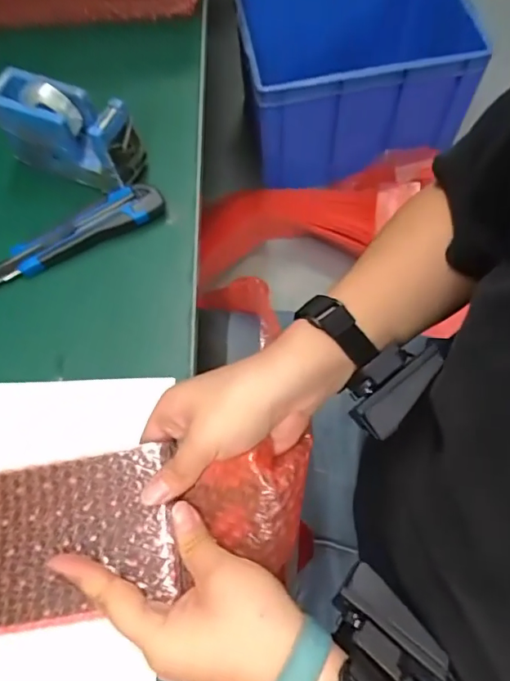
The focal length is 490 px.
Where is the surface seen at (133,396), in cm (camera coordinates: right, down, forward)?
(-9.8, 4.5, 39.8)

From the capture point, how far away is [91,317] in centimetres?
47.6

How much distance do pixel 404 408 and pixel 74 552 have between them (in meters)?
0.230

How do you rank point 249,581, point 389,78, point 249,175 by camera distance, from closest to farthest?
1. point 249,581
2. point 389,78
3. point 249,175

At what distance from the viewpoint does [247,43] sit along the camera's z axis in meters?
1.214

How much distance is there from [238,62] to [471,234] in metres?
1.179

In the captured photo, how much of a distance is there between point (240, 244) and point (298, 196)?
0.186 m

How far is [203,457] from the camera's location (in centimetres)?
30.9

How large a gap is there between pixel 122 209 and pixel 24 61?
0.323 metres

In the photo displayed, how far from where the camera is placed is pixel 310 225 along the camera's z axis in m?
1.215

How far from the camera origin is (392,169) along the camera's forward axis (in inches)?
47.85

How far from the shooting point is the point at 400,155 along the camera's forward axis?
1.210 m

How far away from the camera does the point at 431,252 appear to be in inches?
13.79

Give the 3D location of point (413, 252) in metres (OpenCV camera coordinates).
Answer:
(0.116, -0.065, 0.357)

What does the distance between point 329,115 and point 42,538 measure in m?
1.165

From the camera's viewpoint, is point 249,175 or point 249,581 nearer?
point 249,581

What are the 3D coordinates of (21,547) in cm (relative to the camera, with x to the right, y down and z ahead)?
(-15.3, 13.5, 32.6)

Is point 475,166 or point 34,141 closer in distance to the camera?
point 475,166

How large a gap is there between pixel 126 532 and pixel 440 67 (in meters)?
1.205

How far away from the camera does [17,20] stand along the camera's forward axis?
0.573m

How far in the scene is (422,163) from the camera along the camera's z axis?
47.23 inches

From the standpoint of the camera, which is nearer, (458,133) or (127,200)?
(127,200)

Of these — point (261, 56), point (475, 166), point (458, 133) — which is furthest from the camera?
point (261, 56)
